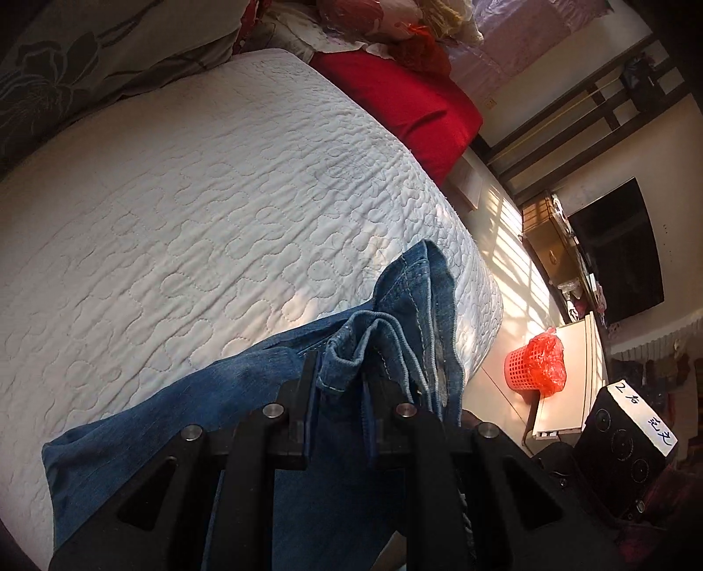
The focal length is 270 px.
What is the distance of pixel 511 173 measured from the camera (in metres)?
2.251

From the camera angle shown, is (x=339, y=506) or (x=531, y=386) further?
(x=531, y=386)

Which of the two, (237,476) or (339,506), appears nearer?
(237,476)

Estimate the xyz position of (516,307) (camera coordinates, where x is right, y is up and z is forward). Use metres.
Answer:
(1.118, -0.108, 1.473)

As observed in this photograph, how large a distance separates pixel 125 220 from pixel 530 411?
1.740m

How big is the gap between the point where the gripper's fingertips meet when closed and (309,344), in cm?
3.6

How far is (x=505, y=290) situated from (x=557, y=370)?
65.1 centimetres

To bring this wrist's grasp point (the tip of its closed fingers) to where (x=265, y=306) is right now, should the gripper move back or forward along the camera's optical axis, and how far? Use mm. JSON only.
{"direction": "forward", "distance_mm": 56}

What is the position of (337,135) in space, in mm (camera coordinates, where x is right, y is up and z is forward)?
(-7, 184, 279)

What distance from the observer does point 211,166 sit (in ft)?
0.629

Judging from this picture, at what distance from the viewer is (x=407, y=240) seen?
28.1cm

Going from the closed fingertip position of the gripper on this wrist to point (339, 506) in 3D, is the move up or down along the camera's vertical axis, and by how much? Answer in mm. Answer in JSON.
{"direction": "down", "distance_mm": 90}

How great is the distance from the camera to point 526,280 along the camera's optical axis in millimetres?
1715

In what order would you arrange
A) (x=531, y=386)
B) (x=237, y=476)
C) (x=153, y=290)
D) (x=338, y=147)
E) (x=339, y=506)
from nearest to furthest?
(x=237, y=476) → (x=339, y=506) → (x=153, y=290) → (x=338, y=147) → (x=531, y=386)

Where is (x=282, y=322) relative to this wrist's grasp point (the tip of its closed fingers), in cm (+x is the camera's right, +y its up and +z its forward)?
(-4.4, 1.2, 5.9)

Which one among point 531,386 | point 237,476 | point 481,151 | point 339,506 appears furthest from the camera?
point 481,151

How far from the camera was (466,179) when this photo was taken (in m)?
0.942

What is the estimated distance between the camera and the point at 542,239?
6.174 ft

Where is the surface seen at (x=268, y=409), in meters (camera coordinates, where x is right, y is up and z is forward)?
(-0.022, -0.036, 0.073)

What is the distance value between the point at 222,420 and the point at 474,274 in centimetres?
34.5

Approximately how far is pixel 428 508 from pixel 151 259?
0.646ft

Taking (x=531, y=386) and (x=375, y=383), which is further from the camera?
(x=531, y=386)

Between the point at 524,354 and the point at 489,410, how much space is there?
308mm

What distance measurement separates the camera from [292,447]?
0.204ft

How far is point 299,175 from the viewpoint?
23.4 centimetres

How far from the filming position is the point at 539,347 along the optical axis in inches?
37.44

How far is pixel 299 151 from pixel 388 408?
0.819ft
